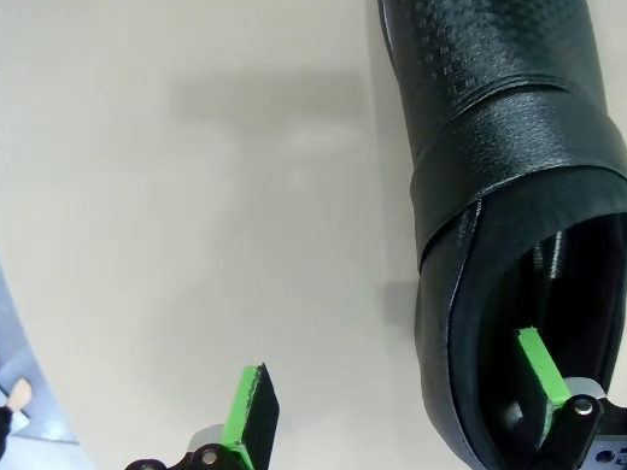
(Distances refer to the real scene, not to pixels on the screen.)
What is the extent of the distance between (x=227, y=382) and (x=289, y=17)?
0.590 feet

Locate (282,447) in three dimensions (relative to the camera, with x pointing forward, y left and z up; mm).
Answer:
(237, 19, -125)

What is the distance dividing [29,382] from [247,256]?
1.70 m

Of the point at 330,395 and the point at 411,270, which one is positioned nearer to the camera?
the point at 411,270

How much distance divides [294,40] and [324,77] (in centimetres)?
2.0

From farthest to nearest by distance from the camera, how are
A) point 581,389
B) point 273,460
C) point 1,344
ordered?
point 1,344 > point 273,460 > point 581,389

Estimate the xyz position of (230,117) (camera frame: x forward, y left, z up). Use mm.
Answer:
(177, 35, 49)

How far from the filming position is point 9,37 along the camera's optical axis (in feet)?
0.53

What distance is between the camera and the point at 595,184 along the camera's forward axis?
0.293ft

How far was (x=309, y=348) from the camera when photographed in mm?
213

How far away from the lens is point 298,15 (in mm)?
163

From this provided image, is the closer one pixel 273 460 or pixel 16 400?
pixel 273 460

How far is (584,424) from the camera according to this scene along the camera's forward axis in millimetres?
77

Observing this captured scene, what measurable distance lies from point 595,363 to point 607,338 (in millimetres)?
13

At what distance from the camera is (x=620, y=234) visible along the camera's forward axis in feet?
0.35

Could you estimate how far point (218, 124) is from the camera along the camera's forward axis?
0.583 feet

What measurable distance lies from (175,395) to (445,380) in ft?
0.52

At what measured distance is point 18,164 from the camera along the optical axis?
0.18 meters

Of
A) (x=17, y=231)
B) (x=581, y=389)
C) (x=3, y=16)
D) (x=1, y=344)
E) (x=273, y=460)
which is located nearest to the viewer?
(x=581, y=389)

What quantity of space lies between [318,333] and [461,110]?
135mm

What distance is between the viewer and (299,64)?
6.69 inches

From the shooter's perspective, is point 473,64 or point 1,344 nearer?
point 473,64

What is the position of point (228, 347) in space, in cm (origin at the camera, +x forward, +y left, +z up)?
(21.3, 4.3, -5.7)
